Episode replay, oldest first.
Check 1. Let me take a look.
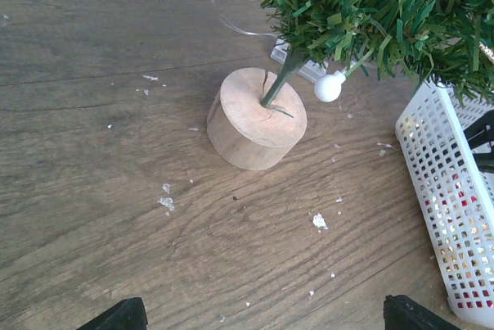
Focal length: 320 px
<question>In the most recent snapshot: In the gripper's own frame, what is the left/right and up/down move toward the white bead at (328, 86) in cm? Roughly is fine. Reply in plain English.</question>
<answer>Shift it 4 cm to the right and 5 cm up.</answer>
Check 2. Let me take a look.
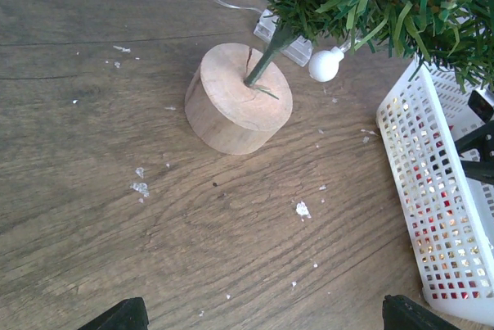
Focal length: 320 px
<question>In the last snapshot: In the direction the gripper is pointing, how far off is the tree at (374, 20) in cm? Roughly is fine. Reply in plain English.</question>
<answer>Approximately 14 cm.</answer>
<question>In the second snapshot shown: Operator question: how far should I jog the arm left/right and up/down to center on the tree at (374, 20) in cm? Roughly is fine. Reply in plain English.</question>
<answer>7 cm to the right and 9 cm up, roughly.</answer>
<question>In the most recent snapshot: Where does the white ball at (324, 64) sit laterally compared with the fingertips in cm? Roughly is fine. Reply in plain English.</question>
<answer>Estimate: 3 cm to the right.</answer>
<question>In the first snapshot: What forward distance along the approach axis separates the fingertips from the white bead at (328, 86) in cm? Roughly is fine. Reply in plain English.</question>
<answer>12 cm forward.</answer>
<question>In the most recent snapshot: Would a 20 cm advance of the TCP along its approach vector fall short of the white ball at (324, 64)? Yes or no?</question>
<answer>no</answer>
